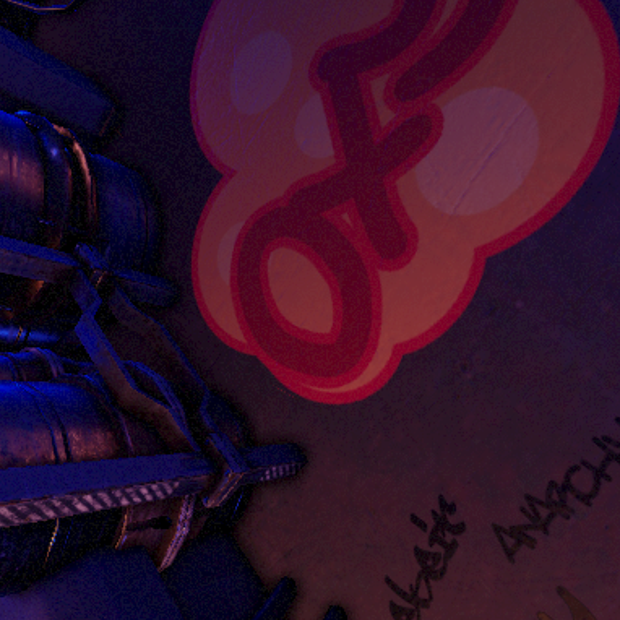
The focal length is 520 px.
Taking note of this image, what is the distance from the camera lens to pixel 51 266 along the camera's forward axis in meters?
4.30

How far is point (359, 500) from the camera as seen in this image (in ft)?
12.3

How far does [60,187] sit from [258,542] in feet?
11.1

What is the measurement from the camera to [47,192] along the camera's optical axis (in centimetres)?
468

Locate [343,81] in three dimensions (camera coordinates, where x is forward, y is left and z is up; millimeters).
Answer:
(4492, -290, 1780)

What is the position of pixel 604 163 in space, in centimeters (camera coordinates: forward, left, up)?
(320, -180, 88)

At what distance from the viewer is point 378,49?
433 cm

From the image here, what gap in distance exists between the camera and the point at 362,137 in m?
4.29

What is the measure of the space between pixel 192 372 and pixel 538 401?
258 cm

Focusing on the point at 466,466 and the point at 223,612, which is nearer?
the point at 466,466

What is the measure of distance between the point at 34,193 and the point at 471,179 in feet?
11.3

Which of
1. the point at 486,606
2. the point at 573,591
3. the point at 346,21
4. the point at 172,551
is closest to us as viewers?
the point at 573,591

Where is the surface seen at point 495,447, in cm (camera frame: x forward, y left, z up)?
(324, -123, -91)

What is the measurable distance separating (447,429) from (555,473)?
76 cm

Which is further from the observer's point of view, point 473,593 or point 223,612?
point 223,612

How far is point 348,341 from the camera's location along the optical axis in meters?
4.05

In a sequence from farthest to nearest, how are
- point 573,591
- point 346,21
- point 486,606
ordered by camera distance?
1. point 346,21
2. point 486,606
3. point 573,591

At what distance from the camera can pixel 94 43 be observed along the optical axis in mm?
6705

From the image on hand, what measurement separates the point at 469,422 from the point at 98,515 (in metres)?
2.47

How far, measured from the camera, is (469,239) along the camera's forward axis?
362 centimetres

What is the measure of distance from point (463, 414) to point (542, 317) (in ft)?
2.69

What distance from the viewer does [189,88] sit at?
561cm

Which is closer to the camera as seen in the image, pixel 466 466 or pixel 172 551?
pixel 466 466
